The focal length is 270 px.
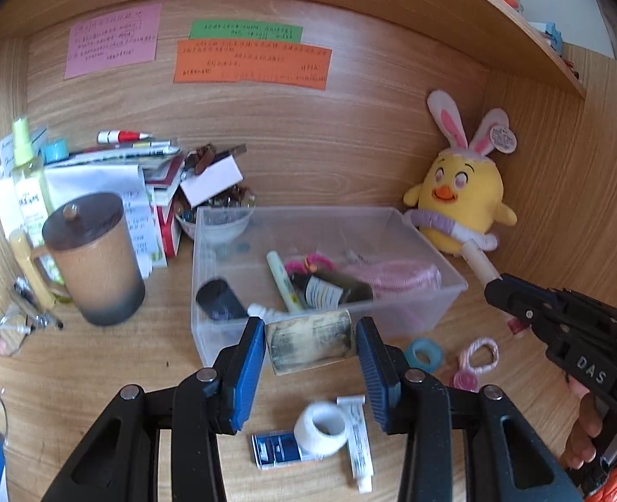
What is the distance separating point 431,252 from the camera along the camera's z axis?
0.289 m

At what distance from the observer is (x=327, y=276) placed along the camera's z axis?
0.802 feet

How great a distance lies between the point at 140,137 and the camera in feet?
0.908

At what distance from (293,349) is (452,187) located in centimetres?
36.6

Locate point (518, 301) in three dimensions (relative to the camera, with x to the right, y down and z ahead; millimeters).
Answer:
(133, 31, 129)

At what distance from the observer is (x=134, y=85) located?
0.247 m

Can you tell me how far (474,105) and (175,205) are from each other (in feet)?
1.780

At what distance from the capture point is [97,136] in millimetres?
263

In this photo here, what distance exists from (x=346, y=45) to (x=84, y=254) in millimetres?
398

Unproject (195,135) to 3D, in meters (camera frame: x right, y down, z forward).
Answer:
(-0.156, -0.160, 0.323)

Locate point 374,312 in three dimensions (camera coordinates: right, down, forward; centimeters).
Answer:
(5.4, 5.0, 21.1)

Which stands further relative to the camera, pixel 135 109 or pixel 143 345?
pixel 135 109

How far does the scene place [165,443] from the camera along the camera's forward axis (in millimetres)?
145

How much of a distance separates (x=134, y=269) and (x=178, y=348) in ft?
0.300

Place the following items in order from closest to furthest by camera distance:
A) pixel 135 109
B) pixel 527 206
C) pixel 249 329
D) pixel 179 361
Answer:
1. pixel 249 329
2. pixel 179 361
3. pixel 135 109
4. pixel 527 206

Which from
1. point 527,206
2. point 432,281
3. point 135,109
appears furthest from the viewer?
point 527,206

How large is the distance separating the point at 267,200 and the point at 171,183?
18.4 centimetres

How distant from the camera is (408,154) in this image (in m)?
0.432

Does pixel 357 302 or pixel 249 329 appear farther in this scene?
pixel 357 302

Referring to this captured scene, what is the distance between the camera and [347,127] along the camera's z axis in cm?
37.7

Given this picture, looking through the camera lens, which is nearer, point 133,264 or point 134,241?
point 133,264

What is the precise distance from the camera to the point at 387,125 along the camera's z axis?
389 mm

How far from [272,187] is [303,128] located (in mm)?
103
